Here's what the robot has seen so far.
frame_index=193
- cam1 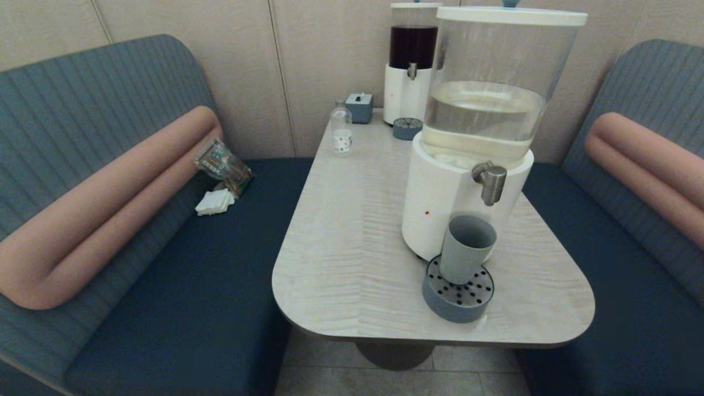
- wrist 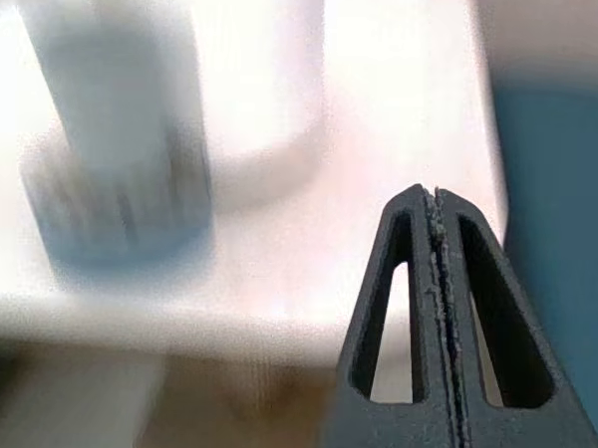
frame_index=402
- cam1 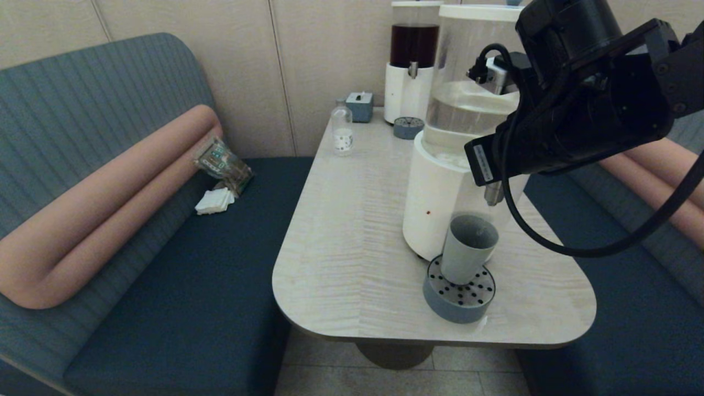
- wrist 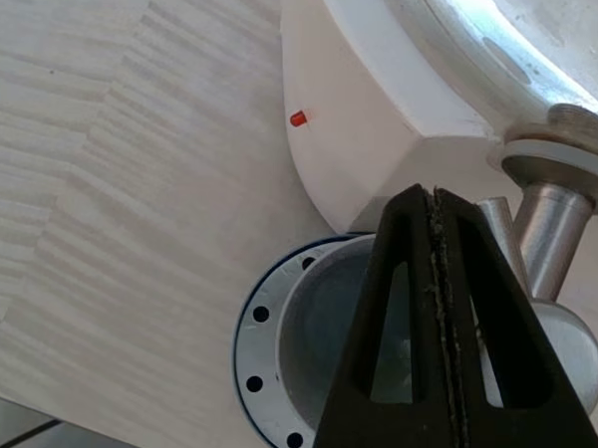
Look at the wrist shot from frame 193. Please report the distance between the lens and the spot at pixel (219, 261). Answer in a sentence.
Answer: The spot at pixel (219, 261) is at a depth of 463 millimetres.
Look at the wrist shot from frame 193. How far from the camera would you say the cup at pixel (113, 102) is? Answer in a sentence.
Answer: Looking through the camera, the cup at pixel (113, 102) is about 422 millimetres away.
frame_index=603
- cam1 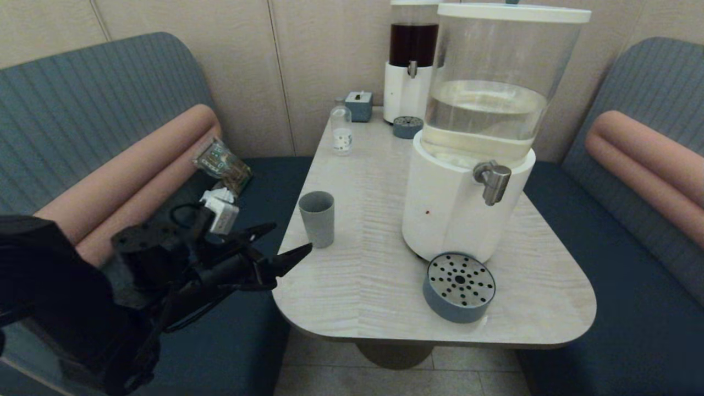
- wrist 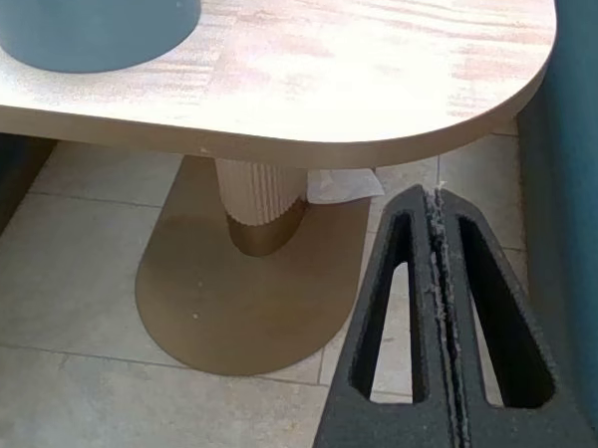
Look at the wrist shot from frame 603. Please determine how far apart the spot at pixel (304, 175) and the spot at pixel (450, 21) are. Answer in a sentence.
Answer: The actual distance between the spot at pixel (304, 175) and the spot at pixel (450, 21) is close to 772 millimetres.
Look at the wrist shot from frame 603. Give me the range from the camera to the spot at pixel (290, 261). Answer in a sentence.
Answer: Along the camera's viewing axis, the spot at pixel (290, 261) is 1203 millimetres out.
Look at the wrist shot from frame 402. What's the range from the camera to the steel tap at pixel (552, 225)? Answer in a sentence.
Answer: The range from the camera to the steel tap at pixel (552, 225) is 133 millimetres.
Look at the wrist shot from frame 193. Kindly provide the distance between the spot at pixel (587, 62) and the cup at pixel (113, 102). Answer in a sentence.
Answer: Going straight from the spot at pixel (587, 62) to the cup at pixel (113, 102) covers 1301 millimetres.
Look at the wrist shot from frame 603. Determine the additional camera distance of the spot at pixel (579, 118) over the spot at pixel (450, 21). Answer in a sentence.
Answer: Relative to the spot at pixel (450, 21), the spot at pixel (579, 118) is further back by 412 millimetres.
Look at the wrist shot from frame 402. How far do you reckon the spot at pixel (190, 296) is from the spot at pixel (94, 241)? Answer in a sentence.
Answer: A string stretched from the spot at pixel (190, 296) to the spot at pixel (94, 241) would measure 62 millimetres.
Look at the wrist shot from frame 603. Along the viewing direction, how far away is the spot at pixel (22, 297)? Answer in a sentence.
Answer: Looking through the camera, the spot at pixel (22, 297) is about 1172 millimetres away.
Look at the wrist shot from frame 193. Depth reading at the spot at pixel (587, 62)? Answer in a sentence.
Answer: Seen from the camera, the spot at pixel (587, 62) lies at a depth of 1425 millimetres.
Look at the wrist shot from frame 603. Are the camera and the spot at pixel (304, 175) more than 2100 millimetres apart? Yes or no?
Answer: No.
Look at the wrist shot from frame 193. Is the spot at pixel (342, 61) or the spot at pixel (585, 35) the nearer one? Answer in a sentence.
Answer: In the depth comparison of the spot at pixel (342, 61) and the spot at pixel (585, 35), the closer one is the spot at pixel (342, 61).
